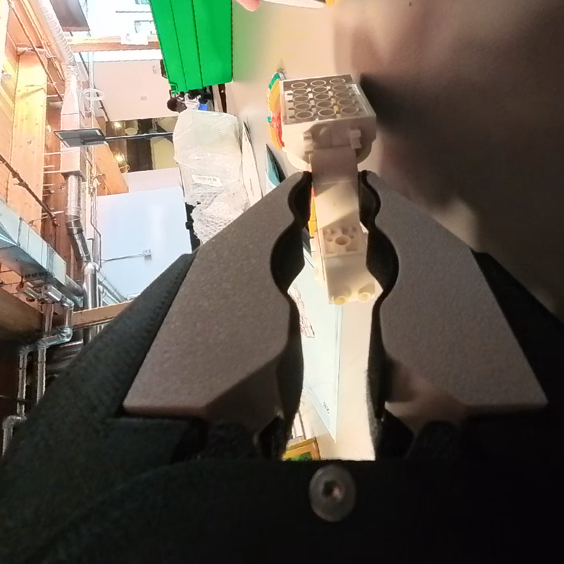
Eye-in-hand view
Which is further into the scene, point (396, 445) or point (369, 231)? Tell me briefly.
Point (396, 445) is further.

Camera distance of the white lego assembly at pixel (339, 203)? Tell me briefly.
Its depth is about 14 cm.

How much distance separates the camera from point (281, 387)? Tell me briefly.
Looks like 8 cm.

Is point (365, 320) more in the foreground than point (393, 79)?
no

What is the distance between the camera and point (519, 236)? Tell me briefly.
Looks like 9 cm.

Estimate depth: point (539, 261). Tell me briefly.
The depth is 9 cm.

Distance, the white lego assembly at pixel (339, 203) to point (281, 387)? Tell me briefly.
Just about 8 cm.

